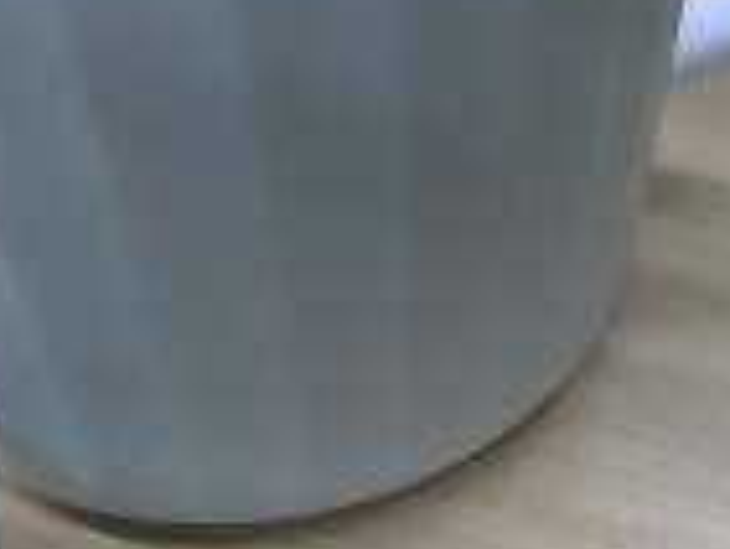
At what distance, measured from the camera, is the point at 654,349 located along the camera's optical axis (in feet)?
0.394

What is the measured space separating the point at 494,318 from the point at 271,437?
2.1cm

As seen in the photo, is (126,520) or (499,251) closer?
(499,251)

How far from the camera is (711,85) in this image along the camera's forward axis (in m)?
0.151

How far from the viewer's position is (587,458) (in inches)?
4.35

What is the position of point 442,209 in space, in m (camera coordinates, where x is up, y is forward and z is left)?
(0.004, 0.081, -0.006)

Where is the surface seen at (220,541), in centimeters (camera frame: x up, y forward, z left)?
(-2.5, 10.6, 1.4)

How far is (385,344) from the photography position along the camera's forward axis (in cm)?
8.8

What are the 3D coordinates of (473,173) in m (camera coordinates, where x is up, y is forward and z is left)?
(0.007, 0.080, -0.008)

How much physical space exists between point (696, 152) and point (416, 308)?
0.070 m

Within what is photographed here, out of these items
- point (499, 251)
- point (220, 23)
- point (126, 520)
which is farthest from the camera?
point (126, 520)

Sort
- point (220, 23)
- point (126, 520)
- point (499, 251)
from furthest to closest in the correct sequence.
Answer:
1. point (126, 520)
2. point (499, 251)
3. point (220, 23)

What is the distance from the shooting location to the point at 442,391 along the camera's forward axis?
3.73 inches

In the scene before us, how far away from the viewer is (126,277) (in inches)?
3.13

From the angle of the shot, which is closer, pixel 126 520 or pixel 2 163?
pixel 2 163

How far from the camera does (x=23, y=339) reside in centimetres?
8.0

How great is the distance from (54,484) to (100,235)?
0.110ft

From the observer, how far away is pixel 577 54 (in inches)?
3.09

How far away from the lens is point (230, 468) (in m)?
0.095

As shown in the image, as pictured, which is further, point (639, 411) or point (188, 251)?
point (639, 411)

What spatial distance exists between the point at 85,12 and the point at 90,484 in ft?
0.156

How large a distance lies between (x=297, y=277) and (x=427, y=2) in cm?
2.2

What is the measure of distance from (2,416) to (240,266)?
22 millimetres
